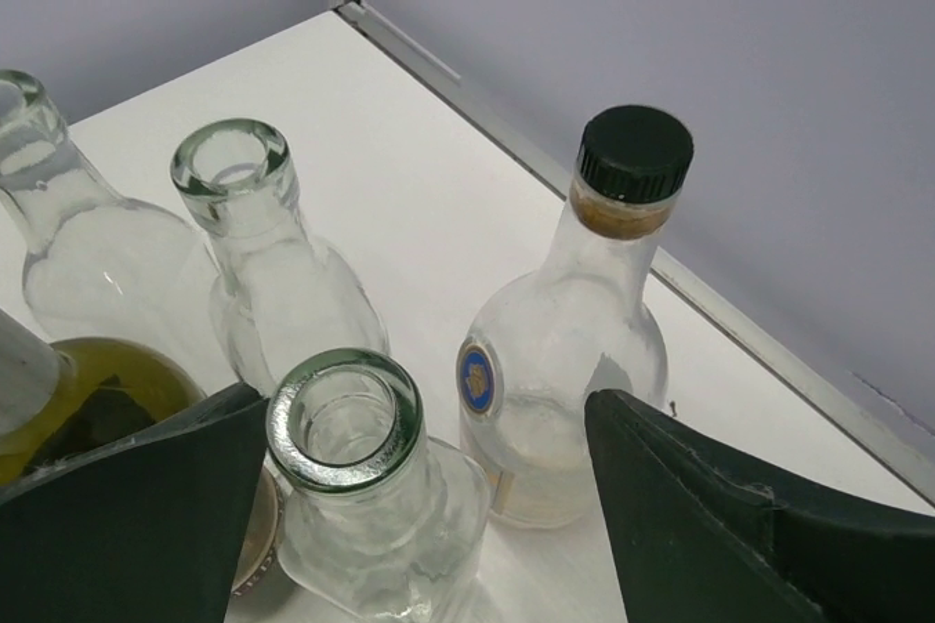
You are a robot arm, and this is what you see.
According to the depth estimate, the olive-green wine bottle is 146 millimeters from the camera.
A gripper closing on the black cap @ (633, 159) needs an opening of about 27 millimeters.
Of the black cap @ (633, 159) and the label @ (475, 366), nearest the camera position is the black cap.
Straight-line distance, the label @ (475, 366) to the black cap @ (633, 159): 117 millimeters.
